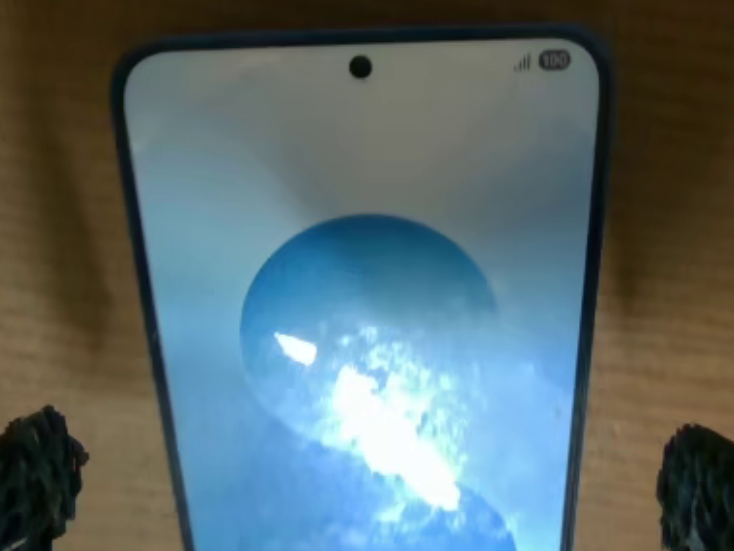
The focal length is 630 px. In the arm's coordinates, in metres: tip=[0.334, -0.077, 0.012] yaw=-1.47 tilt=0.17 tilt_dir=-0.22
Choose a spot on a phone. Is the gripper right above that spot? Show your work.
Phone: at (366, 167)
Where the gripper would land: (357, 419)
Offset right in the image ≈ 0.001 m
Offset up in the image ≈ 0.043 m
Image right, in the arm's axes = (cos(yaw), sin(yaw)) = (cos(-1.47), sin(-1.47)) = (0.101, -0.995)
Image up, in the arm's axes = (-sin(yaw), cos(yaw)) = (0.995, 0.101)
Move = offset right · image right + offset up · image up = 0.001 · (0.101, -0.995) + 0.043 · (0.995, 0.101) = (0.043, 0.003) m
Goal = tip + move = (0.334, -0.077) + (0.043, 0.003) = (0.377, -0.074) m
Length of the move = √(0.043² + 0.003²) = 0.043 m
Lined up (within 0.02 m)? 0.043 ≥ 0.02, so no
